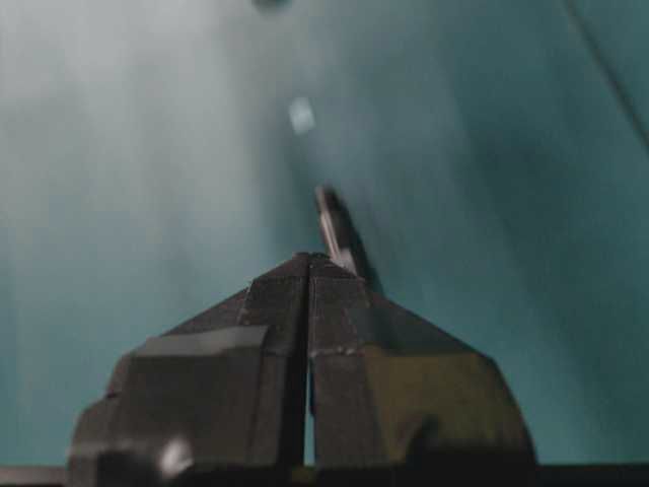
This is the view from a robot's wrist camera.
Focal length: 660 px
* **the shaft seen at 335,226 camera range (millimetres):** 325
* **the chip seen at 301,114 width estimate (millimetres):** 14
